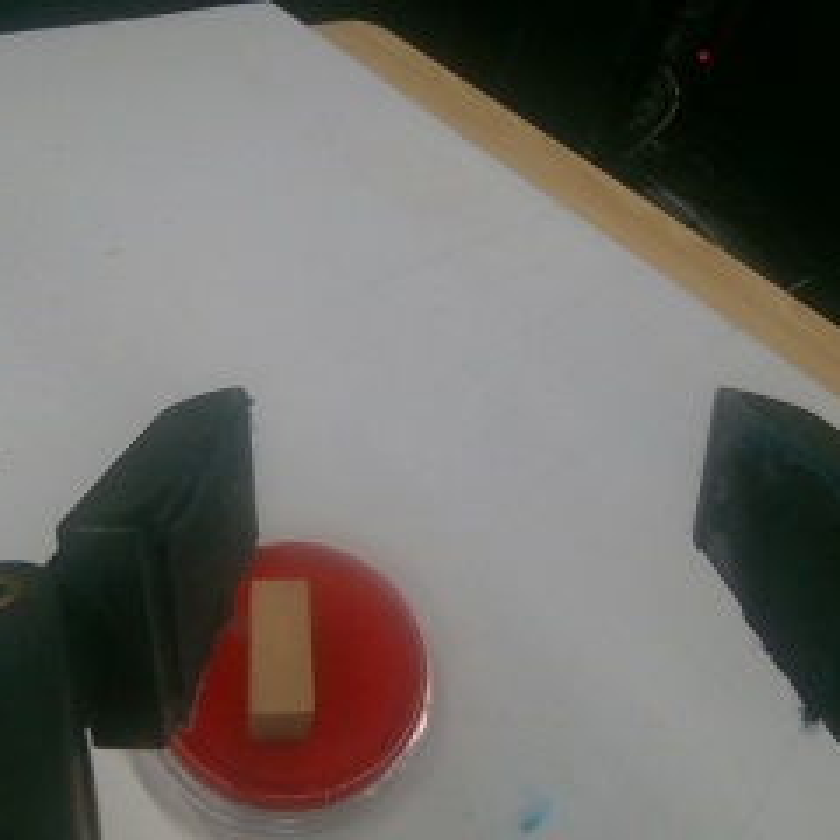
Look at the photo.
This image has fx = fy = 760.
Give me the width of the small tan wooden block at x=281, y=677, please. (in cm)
1.4cm, roughly.

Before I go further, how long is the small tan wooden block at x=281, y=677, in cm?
About 3.8cm.

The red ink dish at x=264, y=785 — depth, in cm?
Around 18.6cm.

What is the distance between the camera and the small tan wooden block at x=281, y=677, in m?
It's about 0.182m away.

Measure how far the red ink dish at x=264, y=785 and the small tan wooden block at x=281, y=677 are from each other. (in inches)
Somewhere around 1.1in.

